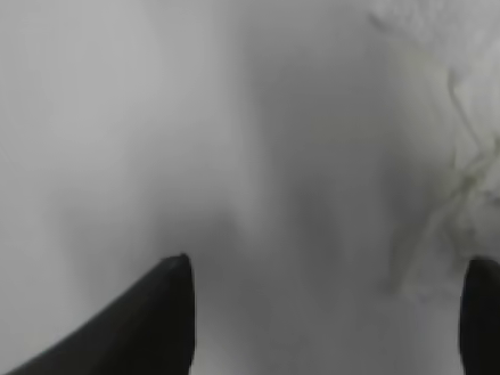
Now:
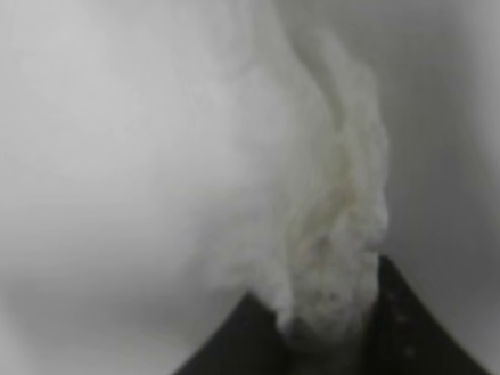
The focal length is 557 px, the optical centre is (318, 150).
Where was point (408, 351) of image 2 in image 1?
on the gripper
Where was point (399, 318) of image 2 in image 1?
on the gripper
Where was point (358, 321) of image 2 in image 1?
moved
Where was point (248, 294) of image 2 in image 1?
on the gripper
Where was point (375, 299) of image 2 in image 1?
on the gripper
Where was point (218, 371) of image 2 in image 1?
on the gripper
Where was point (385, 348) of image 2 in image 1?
on the gripper
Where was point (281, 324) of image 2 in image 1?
on the gripper
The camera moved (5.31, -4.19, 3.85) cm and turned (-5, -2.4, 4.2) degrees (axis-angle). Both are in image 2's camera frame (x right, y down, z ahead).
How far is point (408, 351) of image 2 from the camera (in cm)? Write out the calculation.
Same point in image 1: it moves with the camera, so can't triangulate
Depth ≈ 8.2 cm
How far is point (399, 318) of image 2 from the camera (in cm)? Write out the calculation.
Same point in image 1: it moves with the camera, so can't triangulate
Depth ≈ 9.1 cm
